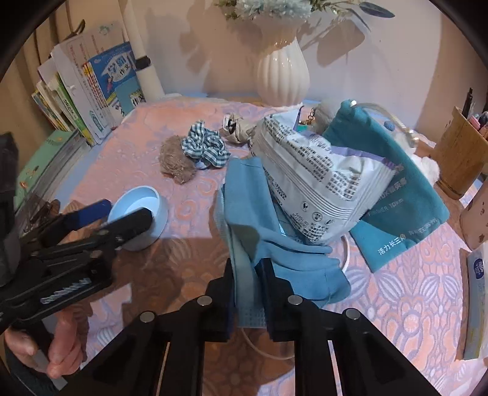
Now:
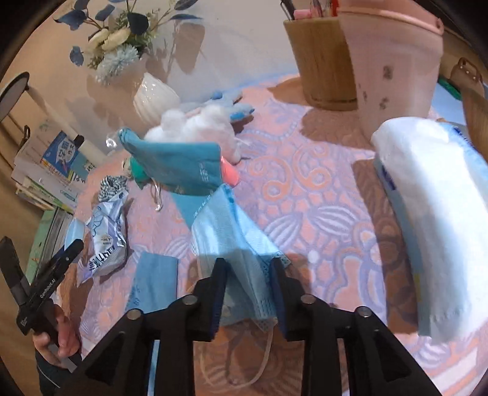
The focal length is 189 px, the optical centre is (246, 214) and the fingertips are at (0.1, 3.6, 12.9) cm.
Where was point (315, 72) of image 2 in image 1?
[456, 165]
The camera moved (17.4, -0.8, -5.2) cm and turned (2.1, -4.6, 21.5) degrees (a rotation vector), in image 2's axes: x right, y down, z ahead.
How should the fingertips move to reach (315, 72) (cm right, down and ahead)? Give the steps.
Match in image 1: (456, 165)
Lens distortion: too large to triangulate
Depth by eye: about 15.6 cm
Right of the camera: about 7.8 cm
Down from the camera: about -16.1 cm
From the fingertips = (right, down, depth) - fingertips = (7.8, -16.1, 15.6) - (0.1, 3.6, 12.9) = (7.7, -19.7, 2.7) cm
Between the fingers? no
